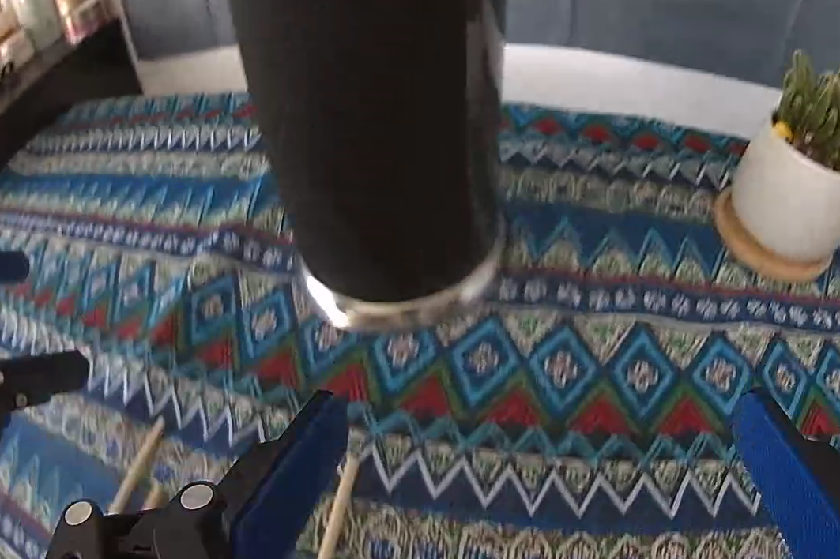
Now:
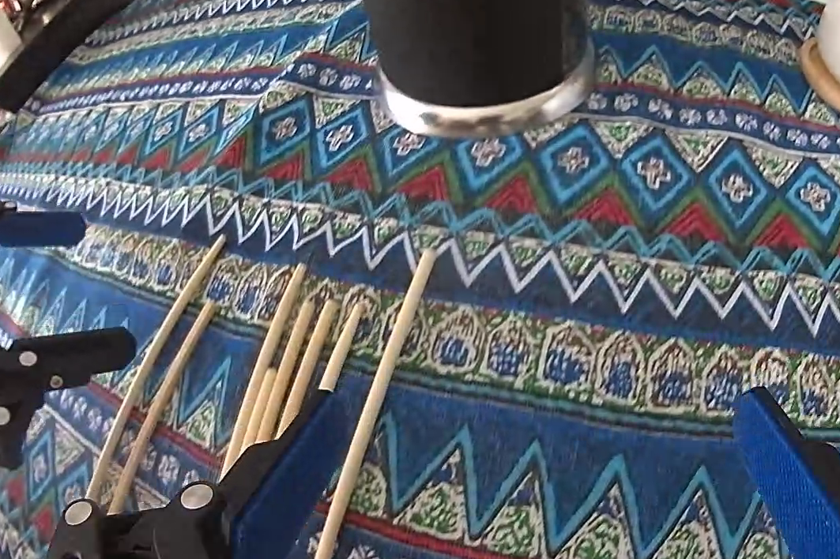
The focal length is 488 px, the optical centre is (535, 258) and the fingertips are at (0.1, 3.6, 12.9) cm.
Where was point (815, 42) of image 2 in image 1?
[729, 194]
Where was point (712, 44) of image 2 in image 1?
[625, 209]
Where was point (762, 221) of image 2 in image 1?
[666, 408]
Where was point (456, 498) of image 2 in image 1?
out of view
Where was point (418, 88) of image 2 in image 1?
[335, 278]
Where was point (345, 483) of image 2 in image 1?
out of view
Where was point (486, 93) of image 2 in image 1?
[398, 289]
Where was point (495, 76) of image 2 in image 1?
[407, 271]
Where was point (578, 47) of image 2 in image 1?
[489, 229]
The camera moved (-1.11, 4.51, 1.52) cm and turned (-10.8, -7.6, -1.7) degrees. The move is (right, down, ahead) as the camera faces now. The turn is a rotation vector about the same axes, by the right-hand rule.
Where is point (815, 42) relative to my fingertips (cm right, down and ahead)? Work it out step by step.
Same point in image 1: (729, 194)
Lens distortion: too large to triangulate
Estimated depth ~ 24.5 cm
Right of the camera ~ 17.4 cm
Down from the camera ~ -13.5 cm
From the fingertips = (right, down, depth) - fingertips = (17.4, -13.5, 24.5) - (0.1, 3.6, 12.9) = (17.3, -17.1, 11.6) cm
If I closed now, would that point be between the fingertips? no
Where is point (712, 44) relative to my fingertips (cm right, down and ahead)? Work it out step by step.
Same point in image 1: (625, 209)
Lens distortion: too large to triangulate
Estimated depth ~ 25.1 cm
Right of the camera ~ 10.3 cm
Down from the camera ~ -12.4 cm
From the fingertips = (right, down, depth) - fingertips = (10.3, -12.4, 25.1) - (0.1, 3.6, 12.9) = (10.2, -16.0, 12.2) cm
If I closed now, would that point be between the fingertips? no
